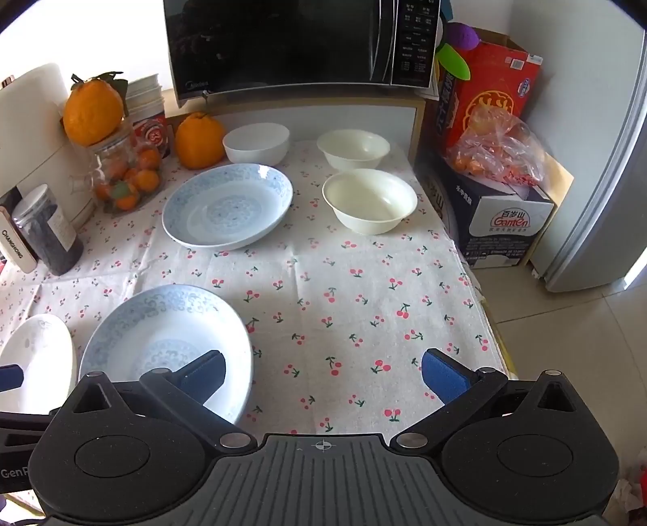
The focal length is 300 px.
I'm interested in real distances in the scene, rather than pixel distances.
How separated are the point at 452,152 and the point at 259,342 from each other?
2.124 feet

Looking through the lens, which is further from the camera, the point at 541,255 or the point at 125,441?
the point at 541,255

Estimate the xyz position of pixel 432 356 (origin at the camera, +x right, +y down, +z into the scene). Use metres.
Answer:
(0.047, 0.034, 0.123)

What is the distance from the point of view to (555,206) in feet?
1.96

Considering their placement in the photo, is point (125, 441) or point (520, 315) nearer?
point (125, 441)

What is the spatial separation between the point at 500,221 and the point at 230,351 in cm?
65.0

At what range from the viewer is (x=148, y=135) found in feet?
1.38

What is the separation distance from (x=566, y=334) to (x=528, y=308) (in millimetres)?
144

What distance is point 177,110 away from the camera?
0.48 meters

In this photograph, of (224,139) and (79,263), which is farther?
(224,139)

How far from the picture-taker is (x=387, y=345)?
0.892 feet

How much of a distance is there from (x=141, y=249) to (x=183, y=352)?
177mm

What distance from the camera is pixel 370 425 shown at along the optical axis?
0.22 meters

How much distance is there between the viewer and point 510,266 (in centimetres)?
75.7

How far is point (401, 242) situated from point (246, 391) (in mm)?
248

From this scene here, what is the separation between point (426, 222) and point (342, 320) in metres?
0.19

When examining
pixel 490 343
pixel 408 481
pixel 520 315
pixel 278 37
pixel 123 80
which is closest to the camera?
pixel 408 481

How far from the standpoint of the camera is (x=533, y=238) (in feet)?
2.20

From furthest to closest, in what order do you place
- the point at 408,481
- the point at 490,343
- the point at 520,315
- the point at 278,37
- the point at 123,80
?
the point at 520,315 > the point at 278,37 > the point at 123,80 > the point at 490,343 > the point at 408,481

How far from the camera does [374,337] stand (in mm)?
278

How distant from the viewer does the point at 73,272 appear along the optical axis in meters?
0.32

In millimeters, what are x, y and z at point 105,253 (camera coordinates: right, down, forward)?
(-308, -37, 344)

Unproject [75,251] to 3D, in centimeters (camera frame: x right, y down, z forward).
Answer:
(-36.4, -4.1, 32.9)
